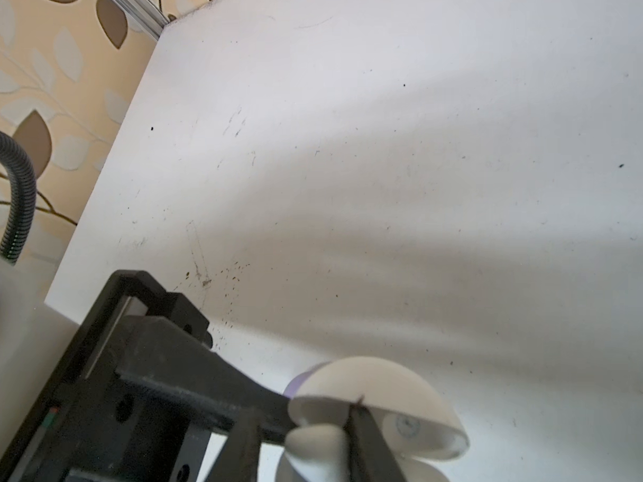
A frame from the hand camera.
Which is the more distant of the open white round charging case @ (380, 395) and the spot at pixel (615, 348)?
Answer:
The spot at pixel (615, 348).
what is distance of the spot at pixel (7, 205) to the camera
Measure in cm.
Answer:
52.4 centimeters.
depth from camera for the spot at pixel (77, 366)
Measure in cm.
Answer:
11.9 centimeters.
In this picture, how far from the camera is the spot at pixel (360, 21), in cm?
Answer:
36.4 centimeters.
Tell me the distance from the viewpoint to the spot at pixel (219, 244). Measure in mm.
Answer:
355 millimeters.
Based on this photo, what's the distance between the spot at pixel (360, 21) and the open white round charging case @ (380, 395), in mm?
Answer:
369 millimeters.
